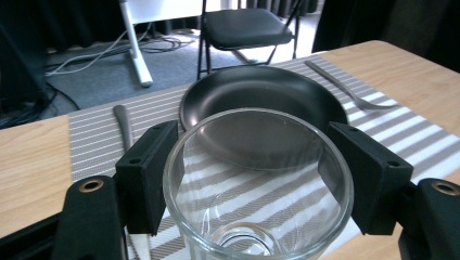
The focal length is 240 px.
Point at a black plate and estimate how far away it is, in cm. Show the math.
Pixel: (269, 88)
Endpoints: (184, 97), (336, 99)
Size in the image = sqrt((336 - 184)^2 + (99 - 97)^2) = 152 px
True size ≈ 20.6 cm
Depth = focal length * true size / size in the image = 240 * 20.6 / 152 = 32.5 cm
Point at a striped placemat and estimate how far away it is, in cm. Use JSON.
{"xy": [417, 140], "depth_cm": 30.7}
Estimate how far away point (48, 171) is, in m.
0.256
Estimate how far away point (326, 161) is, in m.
0.088
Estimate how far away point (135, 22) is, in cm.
152.9
